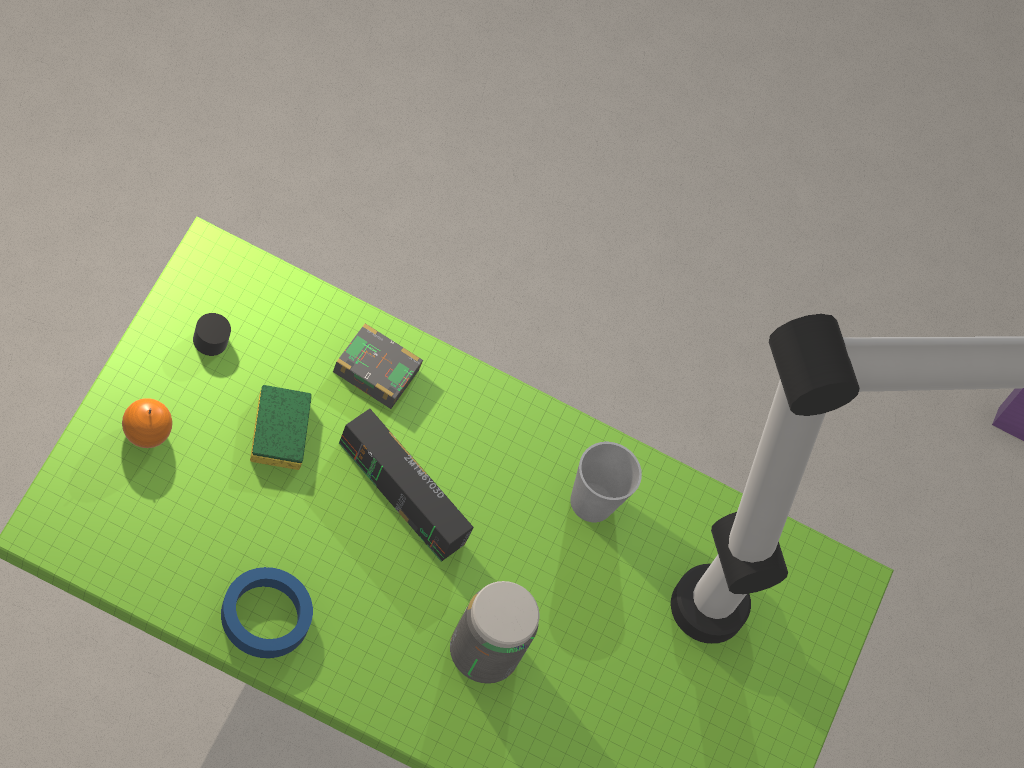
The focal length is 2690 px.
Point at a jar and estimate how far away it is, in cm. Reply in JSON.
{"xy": [494, 632], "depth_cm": 308.1}
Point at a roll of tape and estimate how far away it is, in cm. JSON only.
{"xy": [278, 583], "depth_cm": 316.6}
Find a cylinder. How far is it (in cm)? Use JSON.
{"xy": [211, 334], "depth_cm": 328.1}
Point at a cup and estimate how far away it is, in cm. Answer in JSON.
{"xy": [604, 480], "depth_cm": 332.6}
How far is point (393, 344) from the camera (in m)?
3.334
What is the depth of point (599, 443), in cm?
326.3
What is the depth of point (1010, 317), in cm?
451.6
